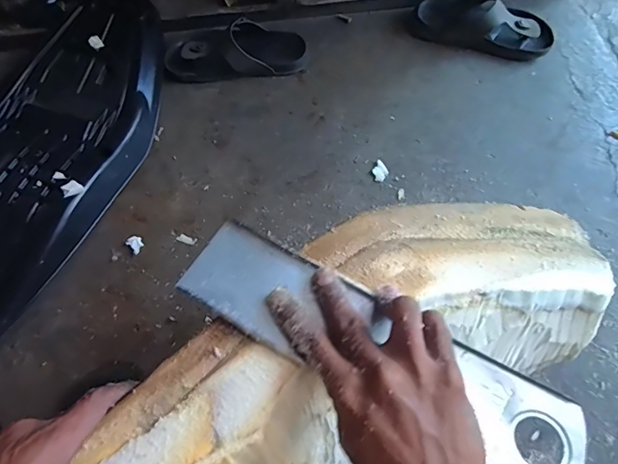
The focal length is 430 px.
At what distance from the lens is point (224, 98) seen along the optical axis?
0.797 m

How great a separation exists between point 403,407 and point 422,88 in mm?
672

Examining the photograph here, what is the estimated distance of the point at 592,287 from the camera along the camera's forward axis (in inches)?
18.87

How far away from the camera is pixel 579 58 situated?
837 millimetres

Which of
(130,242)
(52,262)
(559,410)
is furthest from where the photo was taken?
(130,242)

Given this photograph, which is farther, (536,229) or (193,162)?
(193,162)

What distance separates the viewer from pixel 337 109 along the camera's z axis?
31.19 inches

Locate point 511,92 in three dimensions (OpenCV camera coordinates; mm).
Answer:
(372, -261, 809)

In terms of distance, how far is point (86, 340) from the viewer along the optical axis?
65.1 centimetres

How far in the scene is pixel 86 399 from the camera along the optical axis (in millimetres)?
309

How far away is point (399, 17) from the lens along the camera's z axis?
2.757ft

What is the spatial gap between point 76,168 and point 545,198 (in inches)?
30.02

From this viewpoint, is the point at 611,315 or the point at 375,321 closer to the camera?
the point at 375,321

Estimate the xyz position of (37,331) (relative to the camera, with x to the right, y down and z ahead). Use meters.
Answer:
(-0.410, 0.148, 0.645)

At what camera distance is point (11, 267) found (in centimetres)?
59.4

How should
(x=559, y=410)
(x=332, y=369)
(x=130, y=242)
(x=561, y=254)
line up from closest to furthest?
(x=332, y=369)
(x=559, y=410)
(x=561, y=254)
(x=130, y=242)

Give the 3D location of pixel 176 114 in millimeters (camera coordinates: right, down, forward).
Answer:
(-246, -218, 775)

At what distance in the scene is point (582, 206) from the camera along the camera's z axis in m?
0.741

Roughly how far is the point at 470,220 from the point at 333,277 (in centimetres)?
19.6

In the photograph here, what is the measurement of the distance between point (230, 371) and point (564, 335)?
15.47 inches

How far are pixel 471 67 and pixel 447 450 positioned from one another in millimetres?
731

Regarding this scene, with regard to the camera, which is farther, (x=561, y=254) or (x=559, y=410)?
(x=561, y=254)

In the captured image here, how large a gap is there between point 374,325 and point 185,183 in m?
0.482
